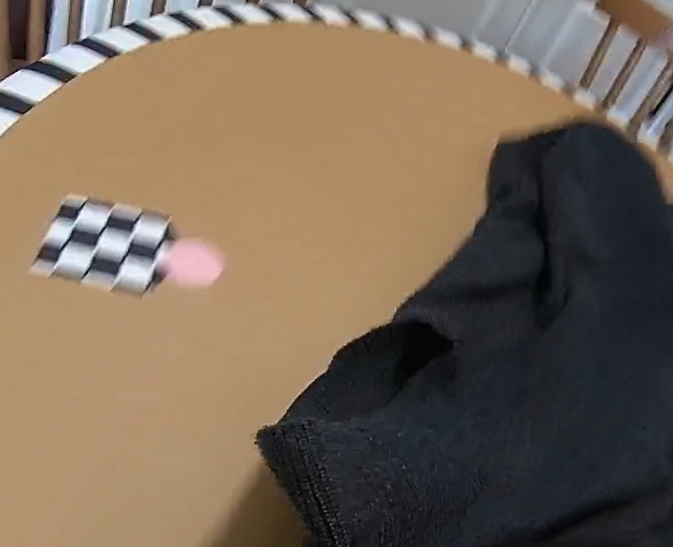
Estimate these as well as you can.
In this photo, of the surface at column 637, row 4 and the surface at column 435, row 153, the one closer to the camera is the surface at column 435, row 153.
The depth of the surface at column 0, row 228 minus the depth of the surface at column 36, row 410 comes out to 56 millimetres.
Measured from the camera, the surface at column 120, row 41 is 436 millimetres away.
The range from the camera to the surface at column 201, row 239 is 320 millimetres.
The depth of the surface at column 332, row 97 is 473 millimetres.
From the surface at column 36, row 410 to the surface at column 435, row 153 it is 334 millimetres.
